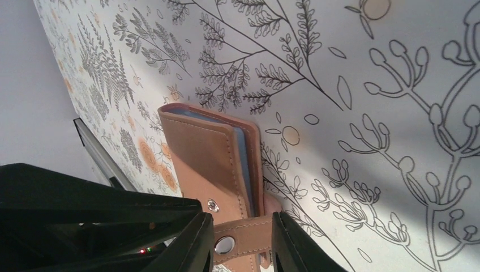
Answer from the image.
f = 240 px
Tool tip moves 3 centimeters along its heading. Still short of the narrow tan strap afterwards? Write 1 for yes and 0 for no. 0
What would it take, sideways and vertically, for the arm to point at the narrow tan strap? 0.2 centimeters to the right; 1.8 centimeters down
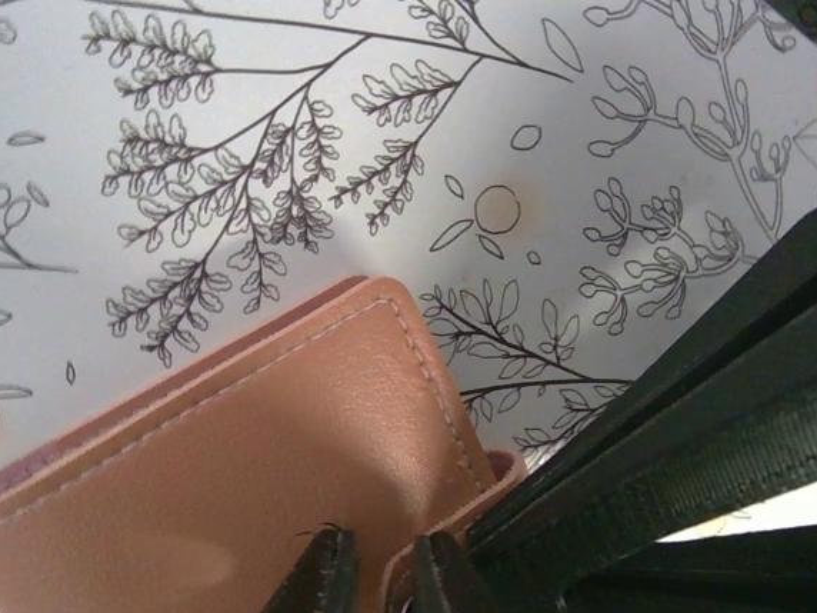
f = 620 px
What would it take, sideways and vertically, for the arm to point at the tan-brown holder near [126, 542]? 3.7 centimeters to the left; 0.9 centimeters up
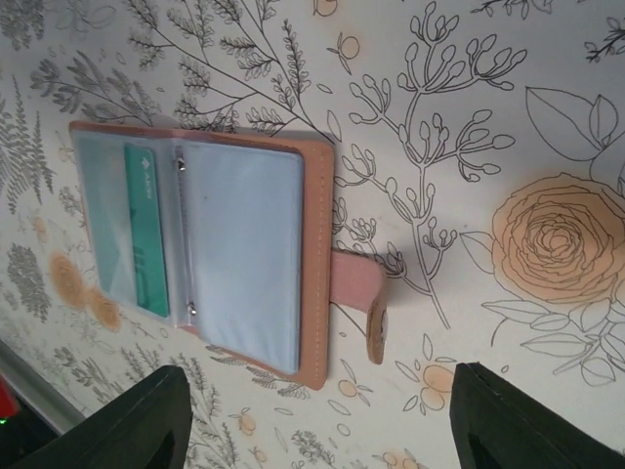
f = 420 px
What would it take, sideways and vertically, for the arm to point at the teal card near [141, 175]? 8.5 centimeters to the left; 1.6 centimeters up
